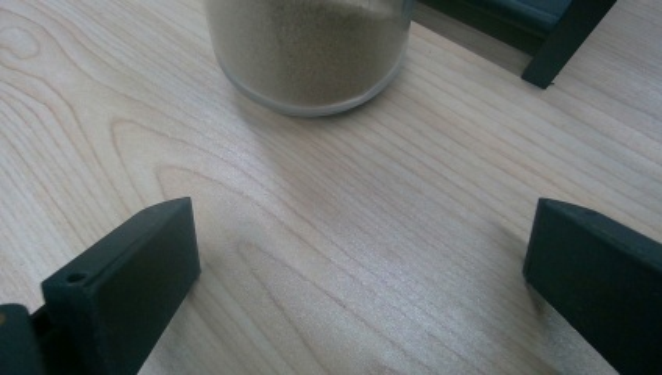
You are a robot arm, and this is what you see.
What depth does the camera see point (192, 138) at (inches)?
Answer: roughly 6.1 in
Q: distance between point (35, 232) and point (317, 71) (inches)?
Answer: roughly 5.1 in
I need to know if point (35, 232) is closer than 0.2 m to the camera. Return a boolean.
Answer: true
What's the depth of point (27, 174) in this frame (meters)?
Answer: roughly 0.145 m
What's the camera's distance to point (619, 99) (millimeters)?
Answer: roughly 163 mm
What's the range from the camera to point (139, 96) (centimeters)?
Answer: roughly 16.4 cm
